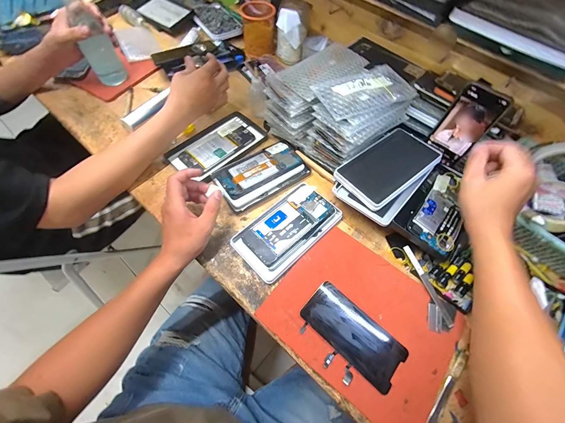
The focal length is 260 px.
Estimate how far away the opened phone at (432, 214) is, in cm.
44.8
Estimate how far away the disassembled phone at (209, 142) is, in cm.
54.4
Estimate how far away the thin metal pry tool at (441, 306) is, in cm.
41.4
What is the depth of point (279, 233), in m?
0.444
